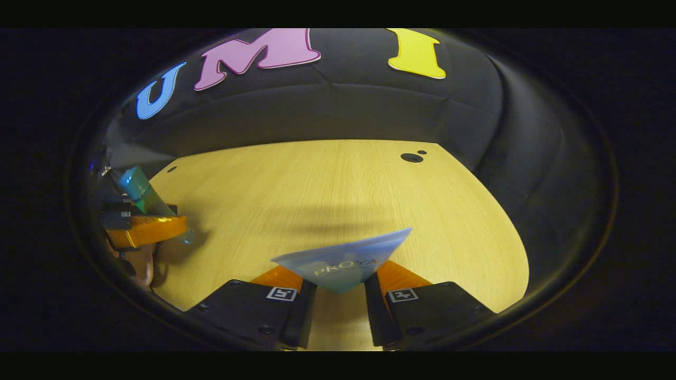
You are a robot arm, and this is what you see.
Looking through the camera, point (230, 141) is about 16 inches away.
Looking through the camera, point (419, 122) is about 15 inches away.
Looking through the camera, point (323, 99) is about 13 inches away.
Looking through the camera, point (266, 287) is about 3 inches away.
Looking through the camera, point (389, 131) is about 16 inches away.
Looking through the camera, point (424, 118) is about 14 inches away.
